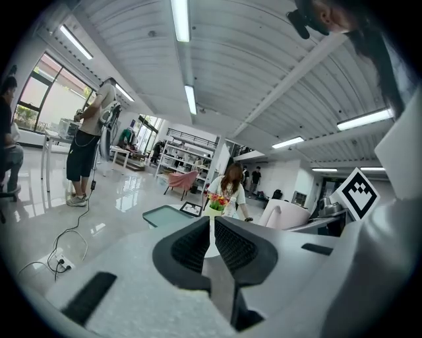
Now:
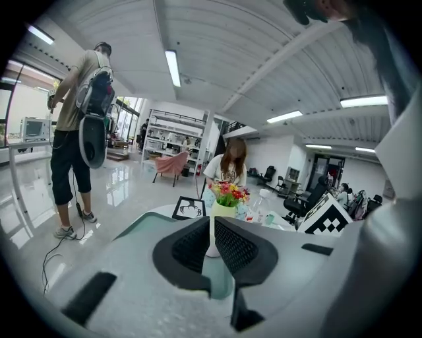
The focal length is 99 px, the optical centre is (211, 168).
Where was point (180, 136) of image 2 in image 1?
[192, 156]
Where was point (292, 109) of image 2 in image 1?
[295, 136]
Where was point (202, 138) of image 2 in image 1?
[212, 160]
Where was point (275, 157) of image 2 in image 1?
[283, 181]
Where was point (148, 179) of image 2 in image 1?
[159, 191]
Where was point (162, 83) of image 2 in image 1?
[181, 109]
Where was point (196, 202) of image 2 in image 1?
[196, 207]
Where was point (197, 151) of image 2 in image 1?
[207, 171]
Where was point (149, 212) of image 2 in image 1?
[166, 205]
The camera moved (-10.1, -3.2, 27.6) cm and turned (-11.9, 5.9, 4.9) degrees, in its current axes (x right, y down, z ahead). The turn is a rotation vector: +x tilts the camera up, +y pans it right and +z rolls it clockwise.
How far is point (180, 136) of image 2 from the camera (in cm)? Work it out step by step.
In image 1: (192, 156)
Lens distortion: small
Without the rotation = (192, 156) rotated by (11.9, -5.9, -4.9) degrees = (178, 136)
Disparity in x = 178 - 180 = -2 px, too small to triangulate
Estimated depth ≈ 327.6 cm
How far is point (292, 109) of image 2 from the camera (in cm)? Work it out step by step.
In image 1: (295, 136)
Lens distortion: too large to triangulate
Estimated depth ≈ 223.6 cm
